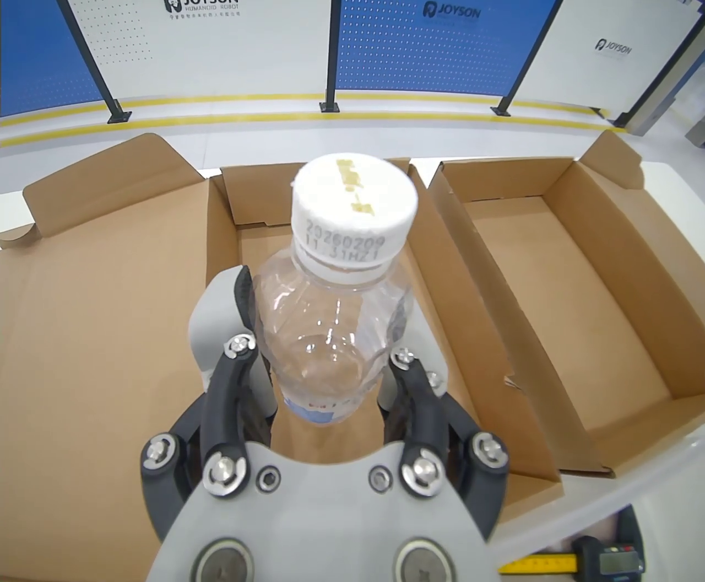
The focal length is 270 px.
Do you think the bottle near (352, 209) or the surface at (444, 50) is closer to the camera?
The bottle near (352, 209) sits closer.
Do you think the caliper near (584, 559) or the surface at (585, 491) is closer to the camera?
The surface at (585, 491) sits closer.
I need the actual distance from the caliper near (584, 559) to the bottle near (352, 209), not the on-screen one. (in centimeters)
Best guess: 32 centimeters.
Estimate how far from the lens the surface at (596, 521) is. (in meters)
The camera is 0.12 meters from the surface at (596, 521).
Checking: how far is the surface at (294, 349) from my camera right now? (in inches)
I'd estimate 4 inches.
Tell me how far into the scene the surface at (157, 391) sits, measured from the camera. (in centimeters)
Somewhere near 17 centimeters.
